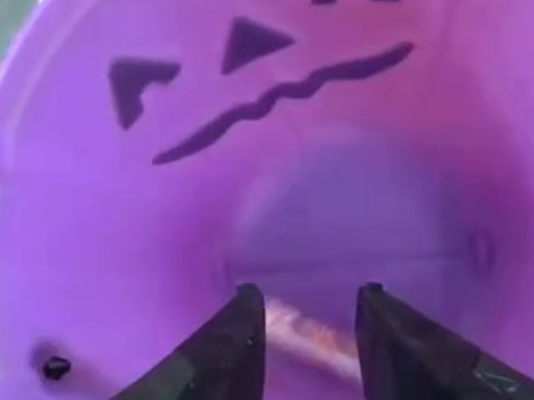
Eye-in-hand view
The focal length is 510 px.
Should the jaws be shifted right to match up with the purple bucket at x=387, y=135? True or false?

True

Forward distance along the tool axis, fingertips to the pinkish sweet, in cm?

Approx. 9.1 cm.

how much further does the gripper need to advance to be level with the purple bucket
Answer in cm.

About 12.1 cm, forward only.

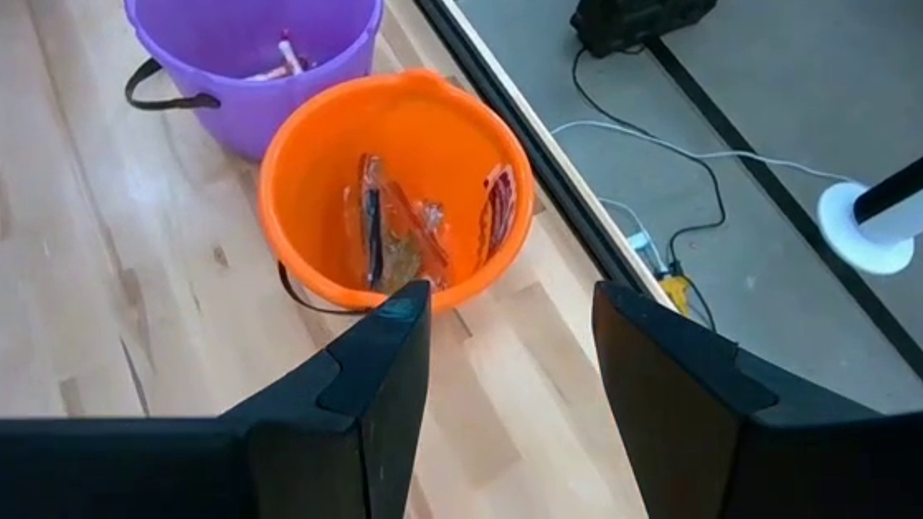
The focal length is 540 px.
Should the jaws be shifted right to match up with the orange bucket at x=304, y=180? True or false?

False

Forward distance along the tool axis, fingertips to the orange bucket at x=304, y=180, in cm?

Approx. 25.2 cm.

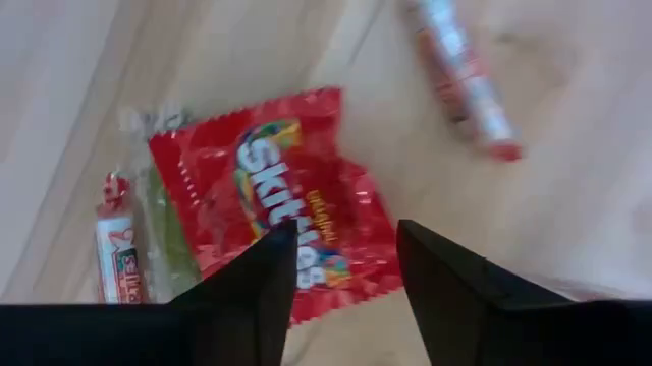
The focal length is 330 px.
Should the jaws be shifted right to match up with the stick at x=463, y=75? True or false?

True

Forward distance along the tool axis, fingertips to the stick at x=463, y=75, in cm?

Approx. 2.8 cm.

